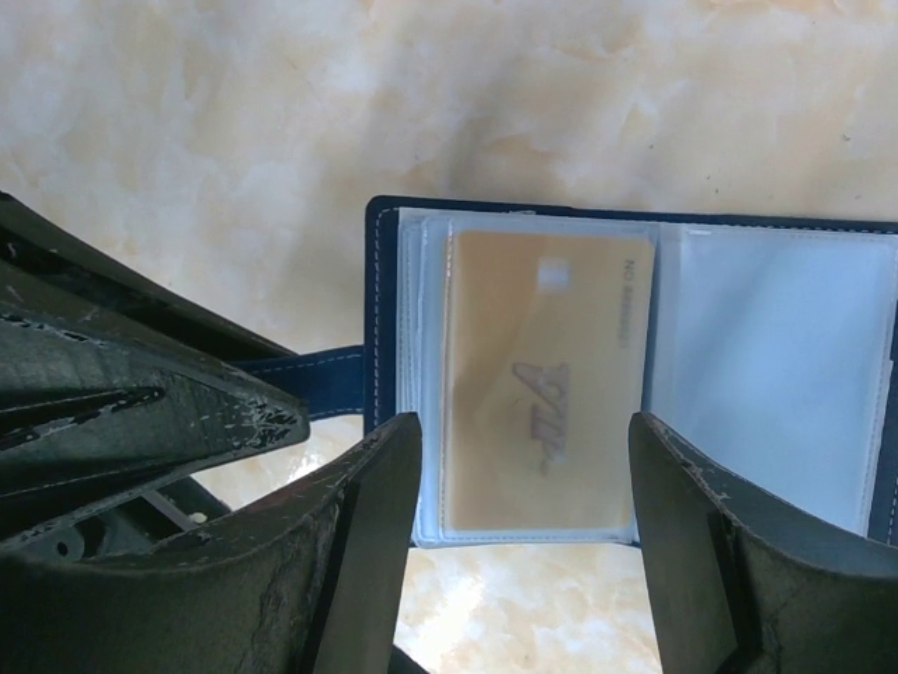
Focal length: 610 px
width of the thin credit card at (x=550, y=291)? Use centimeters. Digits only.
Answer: 5.5
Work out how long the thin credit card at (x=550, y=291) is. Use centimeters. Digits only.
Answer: 8.3
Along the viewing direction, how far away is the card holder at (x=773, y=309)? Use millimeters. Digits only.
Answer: 170
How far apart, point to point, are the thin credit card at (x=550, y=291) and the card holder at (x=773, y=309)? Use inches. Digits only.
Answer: 2.5
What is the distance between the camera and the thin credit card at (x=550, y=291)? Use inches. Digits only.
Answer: 6.5
